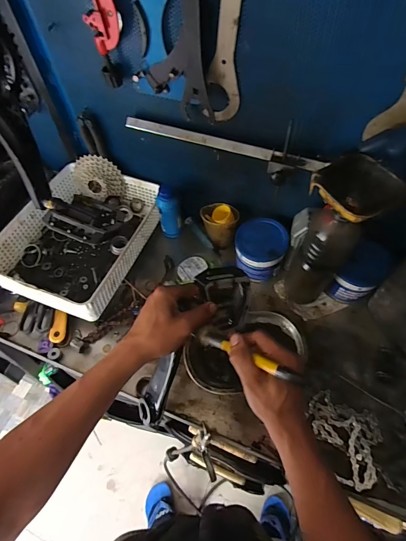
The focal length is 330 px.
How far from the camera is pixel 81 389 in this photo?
378 mm

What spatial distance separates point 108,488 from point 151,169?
1.19 meters

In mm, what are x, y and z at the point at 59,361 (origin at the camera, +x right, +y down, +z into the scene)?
(-283, 179, 657)

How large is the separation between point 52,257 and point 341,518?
654 millimetres

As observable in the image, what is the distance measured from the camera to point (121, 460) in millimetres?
1282

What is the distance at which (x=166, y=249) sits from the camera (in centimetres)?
79.4

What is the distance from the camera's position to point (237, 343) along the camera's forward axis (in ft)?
1.36

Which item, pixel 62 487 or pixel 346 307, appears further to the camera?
pixel 62 487

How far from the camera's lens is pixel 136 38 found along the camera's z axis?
1.635 feet

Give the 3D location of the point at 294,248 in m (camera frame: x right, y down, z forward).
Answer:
(0.178, -0.044, 0.647)

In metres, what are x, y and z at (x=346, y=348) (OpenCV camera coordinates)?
(0.273, 0.149, 0.636)

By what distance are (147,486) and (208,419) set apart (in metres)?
0.89

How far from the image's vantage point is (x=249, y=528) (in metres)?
0.47

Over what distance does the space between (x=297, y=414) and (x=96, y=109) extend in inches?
24.96

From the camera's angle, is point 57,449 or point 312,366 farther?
point 312,366

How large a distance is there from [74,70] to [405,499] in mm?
890

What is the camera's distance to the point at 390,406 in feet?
1.85

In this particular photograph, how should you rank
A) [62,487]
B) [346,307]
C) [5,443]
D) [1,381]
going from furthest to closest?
1. [1,381]
2. [62,487]
3. [346,307]
4. [5,443]

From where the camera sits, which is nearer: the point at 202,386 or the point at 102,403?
the point at 102,403

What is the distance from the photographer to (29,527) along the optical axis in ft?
3.76

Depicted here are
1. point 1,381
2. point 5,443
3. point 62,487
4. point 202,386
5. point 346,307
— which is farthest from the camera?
point 1,381

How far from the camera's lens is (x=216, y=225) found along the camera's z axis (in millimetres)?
707

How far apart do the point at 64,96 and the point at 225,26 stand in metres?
0.36
